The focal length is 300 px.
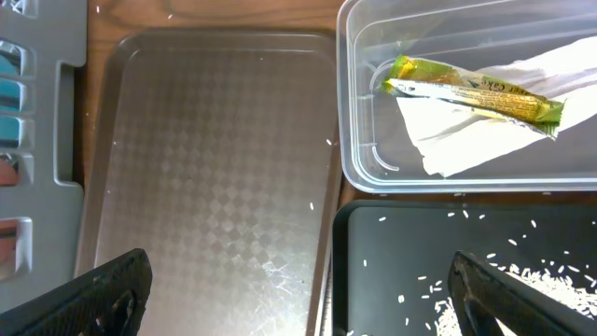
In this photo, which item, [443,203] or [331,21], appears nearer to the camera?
[443,203]

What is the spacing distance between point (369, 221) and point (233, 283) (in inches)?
6.25

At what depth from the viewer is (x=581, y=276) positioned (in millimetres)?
237

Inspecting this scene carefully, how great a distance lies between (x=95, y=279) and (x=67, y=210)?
0.359 metres

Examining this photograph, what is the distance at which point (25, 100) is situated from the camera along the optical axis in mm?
326

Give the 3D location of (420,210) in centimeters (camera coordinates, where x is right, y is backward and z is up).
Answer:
(11.3, -27.4, -4.0)

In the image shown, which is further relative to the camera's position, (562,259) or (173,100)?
(173,100)

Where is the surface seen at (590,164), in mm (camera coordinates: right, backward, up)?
(234, -238, 1)

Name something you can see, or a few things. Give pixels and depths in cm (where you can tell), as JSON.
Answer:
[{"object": "wrapper", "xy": [476, 89], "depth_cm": 24.1}, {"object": "clear tub", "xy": [350, 140]}]

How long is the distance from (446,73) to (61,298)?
28.9 centimetres

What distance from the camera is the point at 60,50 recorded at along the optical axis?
1.179 ft

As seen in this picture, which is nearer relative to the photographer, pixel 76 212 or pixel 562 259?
pixel 562 259

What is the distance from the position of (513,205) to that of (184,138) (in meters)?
0.333

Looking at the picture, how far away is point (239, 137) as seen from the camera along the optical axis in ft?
1.079

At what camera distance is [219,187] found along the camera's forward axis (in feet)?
1.092

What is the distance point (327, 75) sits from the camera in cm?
30.4

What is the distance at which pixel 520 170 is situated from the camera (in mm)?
249

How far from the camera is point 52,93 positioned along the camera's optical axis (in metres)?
0.350
